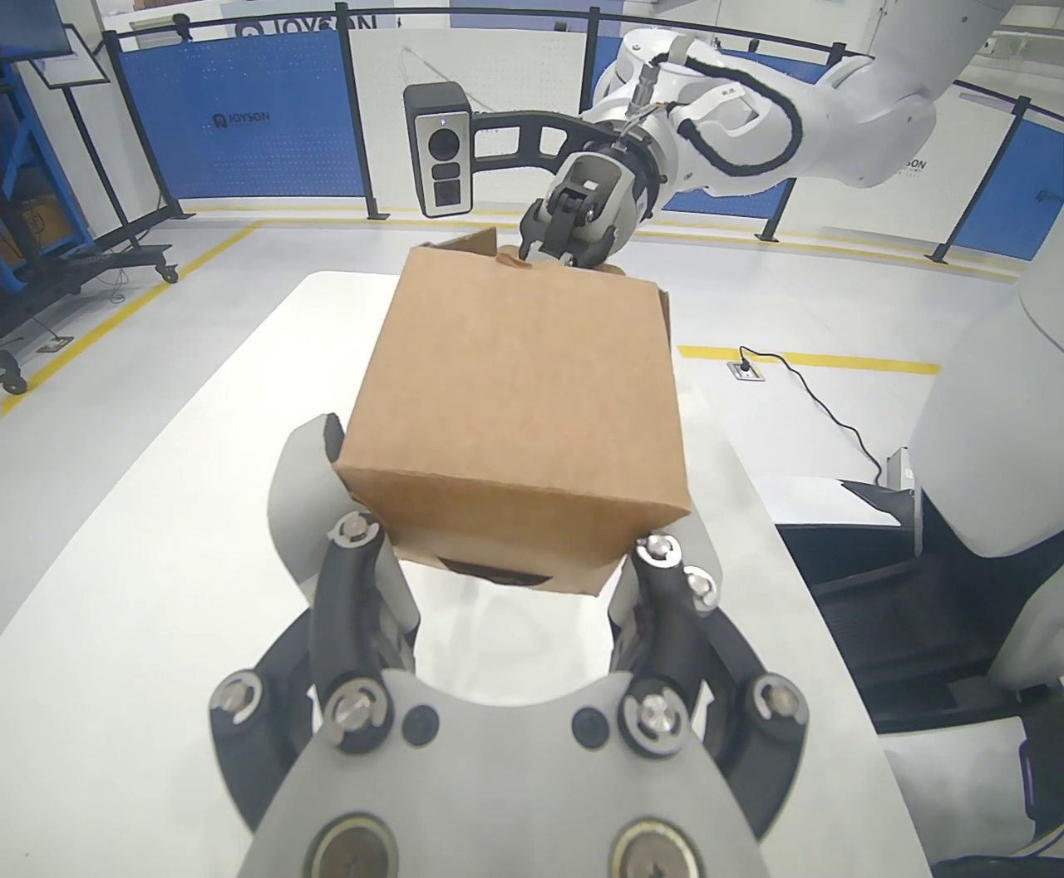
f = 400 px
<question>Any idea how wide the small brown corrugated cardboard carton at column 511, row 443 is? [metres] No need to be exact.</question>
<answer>Close to 0.08 m.</answer>
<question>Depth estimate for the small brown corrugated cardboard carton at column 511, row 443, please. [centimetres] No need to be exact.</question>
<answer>Roughly 9 cm.</answer>
